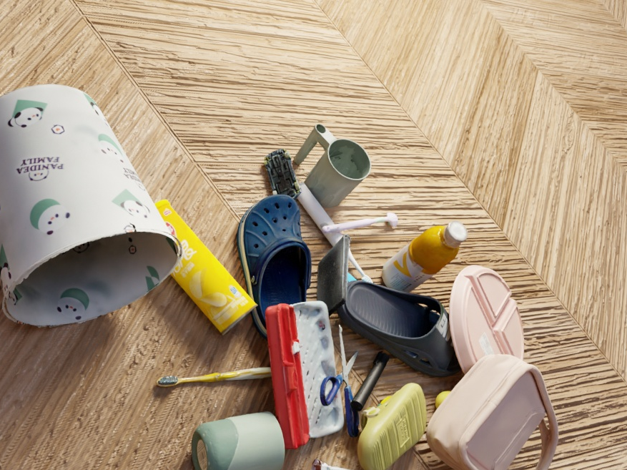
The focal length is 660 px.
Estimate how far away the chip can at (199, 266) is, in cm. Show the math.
Opposite edges: (155, 203), (249, 313)
Physical size parallel to the image plane ≈ 21.6 cm
Size in the image = √((249 - 155)² + (313 - 203)²) = 145 px
Distance = focal length × physical size / size in the image = 660 × 21.6 / 145 = 98.3 cm
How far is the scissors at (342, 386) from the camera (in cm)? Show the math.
Opposite edges: (340, 324), (354, 436)
Physical size parallel to the image plane ≈ 17.1 cm
Size in the image = √((354 - 340)² + (436 - 324)²) = 113 px
Distance = focal length × physical size / size in the image = 660 × 17.1 / 113 = 99.9 cm
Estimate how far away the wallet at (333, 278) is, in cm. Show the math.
Opposite edges: (336, 242), (332, 313)
Physical size parallel to the image plane ≈ 11.4 cm
Size in the image = √((336 - 332)² + (313 - 242)²) = 71 px
Distance = focal length × physical size / size in the image = 660 × 11.4 / 71 = 106.0 cm
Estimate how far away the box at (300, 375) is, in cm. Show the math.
Opposite edges: (282, 303), (302, 445)
Physical size parallel to the image plane ≈ 20.9 cm
Size in the image = √((302 - 282)² + (445 - 303)²) = 143 px
Distance = focal length × physical size / size in the image = 660 × 20.9 / 143 = 96.5 cm
